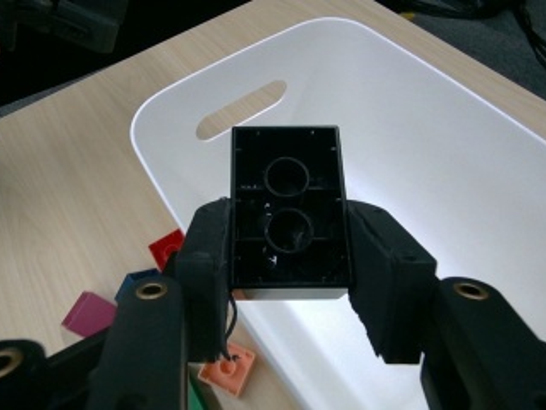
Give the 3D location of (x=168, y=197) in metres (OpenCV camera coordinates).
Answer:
(-0.058, -0.004, 0.202)

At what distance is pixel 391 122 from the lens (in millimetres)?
286

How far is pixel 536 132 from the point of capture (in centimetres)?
40.3

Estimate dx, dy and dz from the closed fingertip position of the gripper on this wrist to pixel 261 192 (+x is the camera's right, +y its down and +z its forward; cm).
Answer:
(-0.7, -1.0, 0.1)

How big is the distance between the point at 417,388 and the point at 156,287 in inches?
10.38

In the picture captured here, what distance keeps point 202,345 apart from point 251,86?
0.746ft

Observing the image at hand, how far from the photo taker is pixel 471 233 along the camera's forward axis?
0.903ft

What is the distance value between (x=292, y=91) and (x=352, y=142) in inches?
2.97

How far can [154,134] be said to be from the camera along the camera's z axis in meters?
0.24

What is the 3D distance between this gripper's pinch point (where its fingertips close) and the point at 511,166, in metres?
0.18

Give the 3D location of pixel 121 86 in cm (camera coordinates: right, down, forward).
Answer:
(-18.9, -14.8, 45.2)

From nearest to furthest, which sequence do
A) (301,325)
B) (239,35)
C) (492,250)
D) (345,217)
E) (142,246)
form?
(345,217) < (492,250) < (301,325) < (142,246) < (239,35)

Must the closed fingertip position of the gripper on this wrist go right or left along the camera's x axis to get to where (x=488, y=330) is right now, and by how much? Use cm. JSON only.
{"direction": "right", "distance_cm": 3.1}

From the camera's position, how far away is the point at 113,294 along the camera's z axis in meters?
0.31

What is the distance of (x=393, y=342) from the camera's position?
0.08m

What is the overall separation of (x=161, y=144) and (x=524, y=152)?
220 millimetres

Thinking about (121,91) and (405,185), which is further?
(121,91)

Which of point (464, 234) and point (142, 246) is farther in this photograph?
point (142, 246)

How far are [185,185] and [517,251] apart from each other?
23.9cm

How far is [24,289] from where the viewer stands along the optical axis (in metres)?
0.32

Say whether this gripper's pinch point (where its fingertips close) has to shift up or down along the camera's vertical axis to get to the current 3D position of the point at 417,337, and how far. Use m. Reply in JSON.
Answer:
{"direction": "down", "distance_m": 0.021}

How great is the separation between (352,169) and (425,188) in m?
0.08

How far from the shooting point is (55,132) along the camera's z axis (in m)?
0.41

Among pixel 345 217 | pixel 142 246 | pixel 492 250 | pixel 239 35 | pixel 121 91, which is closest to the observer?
pixel 345 217

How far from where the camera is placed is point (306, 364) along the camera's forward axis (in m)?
0.28

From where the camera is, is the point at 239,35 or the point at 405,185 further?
the point at 239,35

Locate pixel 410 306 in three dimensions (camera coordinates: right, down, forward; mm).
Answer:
(27, 20, 75)
